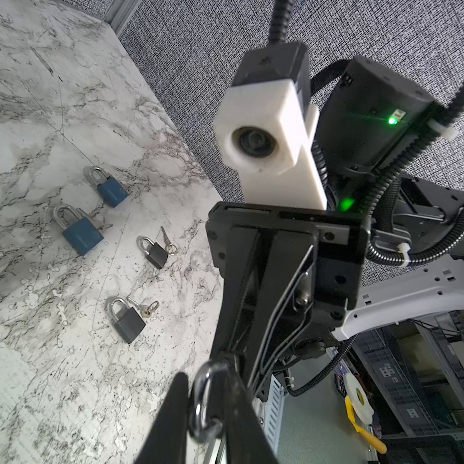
Operator: Suppose two copies of the black padlock at (128, 321) slid sideways at the same speed in opposite directions. Which way, left or right, is the one that exits the photo first going?
Robot: left
Operator: After turning this image 90 degrees to the left, is the black padlock at (128, 321) in the top or bottom half?
Robot: bottom
